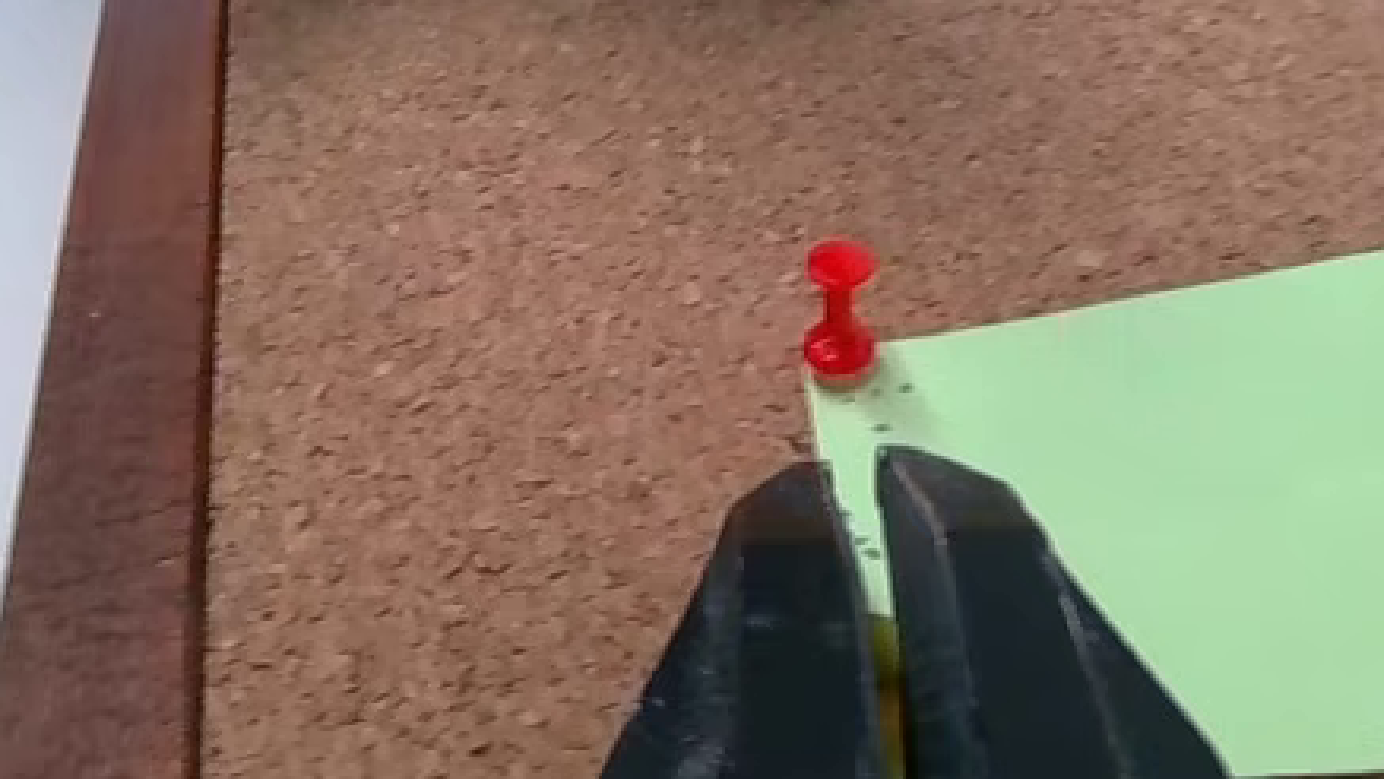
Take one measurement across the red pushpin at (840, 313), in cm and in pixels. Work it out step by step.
True size ~ 1.6 cm
Edges: (840, 242), (840, 387)
Size in pixels = 387 - 242 = 145 px
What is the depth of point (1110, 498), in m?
0.12
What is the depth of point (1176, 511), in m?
0.12
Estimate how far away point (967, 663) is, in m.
0.07
